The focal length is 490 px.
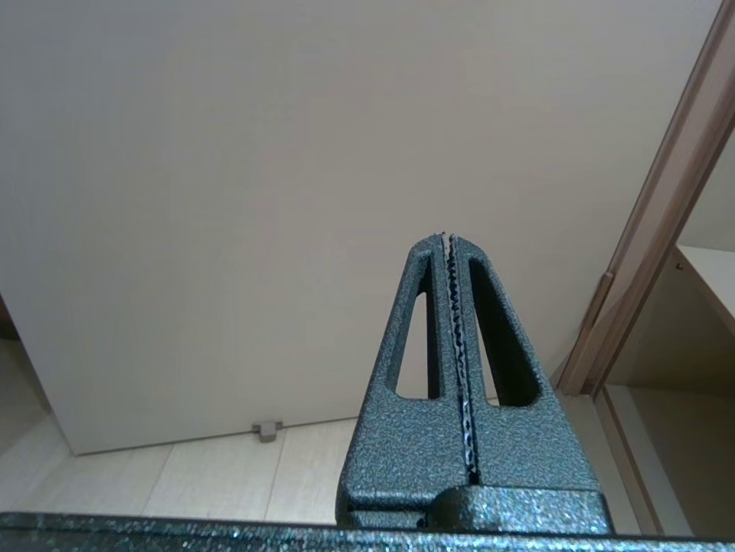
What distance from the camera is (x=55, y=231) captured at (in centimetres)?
62.3

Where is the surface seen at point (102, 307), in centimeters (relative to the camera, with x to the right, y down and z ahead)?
(-36.6, 4.4, 70.0)

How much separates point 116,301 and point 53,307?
8.0 cm

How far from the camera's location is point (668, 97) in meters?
0.625

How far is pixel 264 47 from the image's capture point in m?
0.536

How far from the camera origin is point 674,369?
0.931 meters

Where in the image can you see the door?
[251, 191]

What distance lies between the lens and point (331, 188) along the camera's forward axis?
2.119 ft

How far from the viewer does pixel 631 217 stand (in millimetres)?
750

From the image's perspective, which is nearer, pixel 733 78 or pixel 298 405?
pixel 733 78

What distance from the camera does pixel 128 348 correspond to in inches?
29.45

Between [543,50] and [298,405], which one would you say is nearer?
[543,50]

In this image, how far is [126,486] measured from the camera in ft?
2.702

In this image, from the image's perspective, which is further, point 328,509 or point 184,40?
point 328,509

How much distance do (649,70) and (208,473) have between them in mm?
897

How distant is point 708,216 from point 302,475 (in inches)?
30.28

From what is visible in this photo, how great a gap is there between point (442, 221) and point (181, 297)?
0.386m

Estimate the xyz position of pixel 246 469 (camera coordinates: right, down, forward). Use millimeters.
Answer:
(-207, 330, 850)
